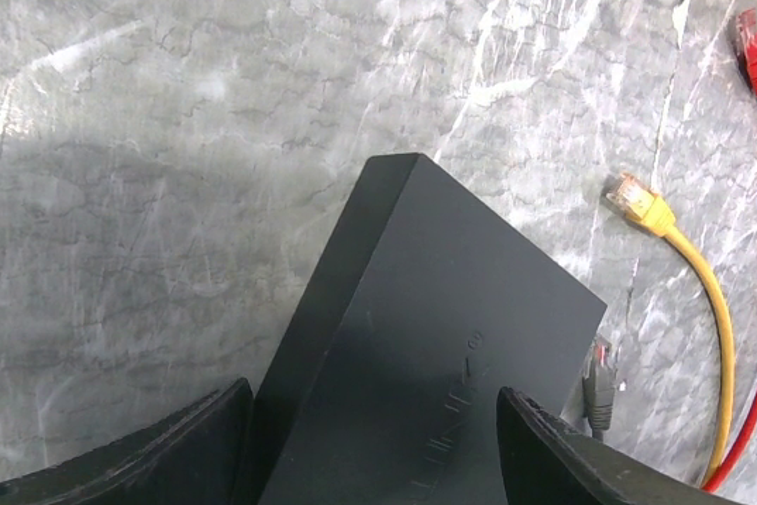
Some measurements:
Suppose the yellow plug at 643,208 gets nudged to the right in the picture; would it end up more centred? -> no
If you slide a sheet of paper up over the printed photo from its bottom edge, which of the yellow plug at 643,208 or the red plug at 753,43 gets hidden first? -> the yellow plug
Using clock directions with 12 straight ahead, is the red plug at 753,43 nearer 3 o'clock or 9 o'clock for someone in front of the camera facing it? -> 9 o'clock
